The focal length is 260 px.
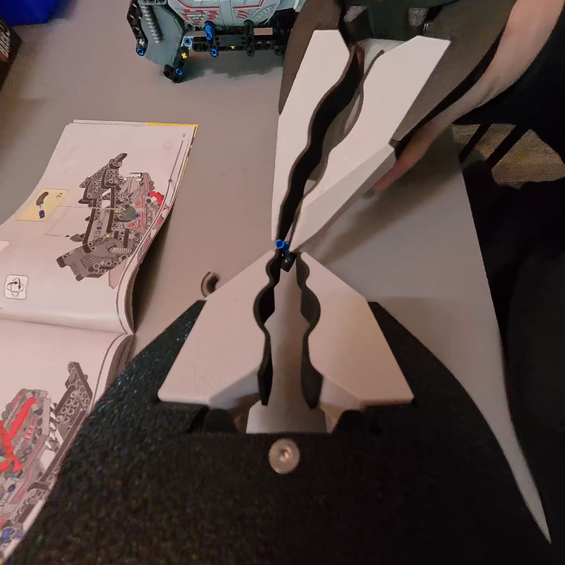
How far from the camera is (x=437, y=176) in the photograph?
0.196 m

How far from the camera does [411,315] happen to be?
0.544 feet

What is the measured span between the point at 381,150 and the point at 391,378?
0.089m

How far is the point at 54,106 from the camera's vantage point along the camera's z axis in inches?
10.17

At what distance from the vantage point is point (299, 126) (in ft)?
0.406

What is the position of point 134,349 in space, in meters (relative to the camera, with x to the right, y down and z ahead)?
(-0.101, 0.046, 0.177)

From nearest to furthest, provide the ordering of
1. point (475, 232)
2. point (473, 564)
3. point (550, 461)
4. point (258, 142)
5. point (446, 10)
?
1. point (473, 564)
2. point (446, 10)
3. point (550, 461)
4. point (475, 232)
5. point (258, 142)

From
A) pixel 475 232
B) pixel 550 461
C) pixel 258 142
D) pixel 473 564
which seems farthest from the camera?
pixel 258 142

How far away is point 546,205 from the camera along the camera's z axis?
0.635ft

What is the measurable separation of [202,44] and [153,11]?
40mm

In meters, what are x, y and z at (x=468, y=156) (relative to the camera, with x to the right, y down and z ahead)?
(0.739, -0.502, 0.996)

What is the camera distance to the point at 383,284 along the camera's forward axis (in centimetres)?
17.4

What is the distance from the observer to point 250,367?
0.072m

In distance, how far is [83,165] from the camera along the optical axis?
0.231m

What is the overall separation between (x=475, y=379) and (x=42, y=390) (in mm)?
265

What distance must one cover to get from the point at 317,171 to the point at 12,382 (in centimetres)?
23.2

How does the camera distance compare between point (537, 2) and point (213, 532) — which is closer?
point (213, 532)

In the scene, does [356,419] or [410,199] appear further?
[410,199]

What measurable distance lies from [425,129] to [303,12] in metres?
0.085

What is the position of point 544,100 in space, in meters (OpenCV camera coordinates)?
(0.165, -0.115, 0.156)

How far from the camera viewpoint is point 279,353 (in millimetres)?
167

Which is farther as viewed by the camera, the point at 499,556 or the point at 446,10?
the point at 446,10

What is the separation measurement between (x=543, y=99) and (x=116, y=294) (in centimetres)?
29.8
